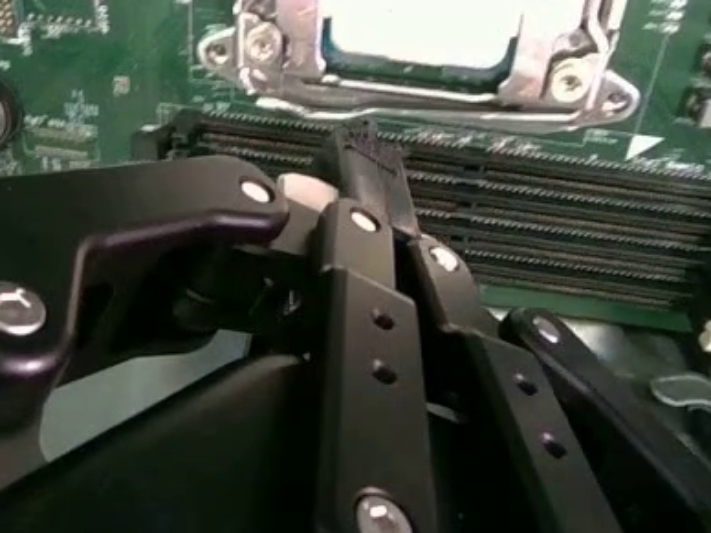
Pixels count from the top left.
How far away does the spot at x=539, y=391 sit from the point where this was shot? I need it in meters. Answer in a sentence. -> The camera sees the spot at x=539, y=391 at a depth of 0.097 meters.
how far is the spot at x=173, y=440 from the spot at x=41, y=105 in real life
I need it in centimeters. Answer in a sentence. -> The segment joining the spot at x=41, y=105 and the spot at x=173, y=440 has a length of 14.4 centimeters.
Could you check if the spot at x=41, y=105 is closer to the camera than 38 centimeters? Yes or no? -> yes
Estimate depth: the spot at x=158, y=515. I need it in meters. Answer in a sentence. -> Relative to the camera, the spot at x=158, y=515 sits at a depth of 0.063 meters.
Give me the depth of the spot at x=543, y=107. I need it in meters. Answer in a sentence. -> Relative to the camera, the spot at x=543, y=107 sits at a depth of 0.166 meters.
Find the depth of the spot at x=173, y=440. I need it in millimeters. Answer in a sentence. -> Along the camera's viewing axis, the spot at x=173, y=440 is 71 millimeters out.
